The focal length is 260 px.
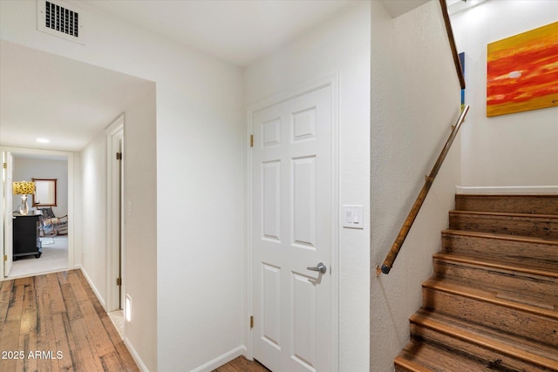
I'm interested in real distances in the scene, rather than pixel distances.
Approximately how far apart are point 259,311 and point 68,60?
214cm

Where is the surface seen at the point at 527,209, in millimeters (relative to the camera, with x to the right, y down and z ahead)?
(2300, 218, 2379)

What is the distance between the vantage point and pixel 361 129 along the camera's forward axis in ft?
4.72

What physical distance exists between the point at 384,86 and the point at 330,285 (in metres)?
1.24

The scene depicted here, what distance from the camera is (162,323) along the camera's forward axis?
69.9 inches

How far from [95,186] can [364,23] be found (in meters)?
3.83

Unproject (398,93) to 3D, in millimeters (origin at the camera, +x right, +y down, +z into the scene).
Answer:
(776, -603, 1673)

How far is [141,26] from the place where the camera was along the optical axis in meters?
1.70

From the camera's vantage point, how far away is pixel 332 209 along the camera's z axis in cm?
157

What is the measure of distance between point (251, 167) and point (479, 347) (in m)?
1.92

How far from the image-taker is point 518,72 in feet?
9.27

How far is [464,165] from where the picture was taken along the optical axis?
319cm

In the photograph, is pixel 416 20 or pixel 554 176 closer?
pixel 416 20

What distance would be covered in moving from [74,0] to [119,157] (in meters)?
1.76

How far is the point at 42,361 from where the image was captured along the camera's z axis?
2131 millimetres

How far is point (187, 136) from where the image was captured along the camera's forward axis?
6.29ft

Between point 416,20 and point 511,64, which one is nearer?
point 416,20

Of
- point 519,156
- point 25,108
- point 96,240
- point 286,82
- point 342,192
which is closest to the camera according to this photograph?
point 342,192

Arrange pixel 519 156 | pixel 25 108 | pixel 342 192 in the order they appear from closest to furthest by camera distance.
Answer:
pixel 342 192, pixel 25 108, pixel 519 156

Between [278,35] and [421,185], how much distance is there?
1537 mm

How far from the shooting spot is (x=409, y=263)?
1.78m

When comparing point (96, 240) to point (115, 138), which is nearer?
point (115, 138)

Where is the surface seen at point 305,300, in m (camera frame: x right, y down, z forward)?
(0.18, 0.78, 1.75)
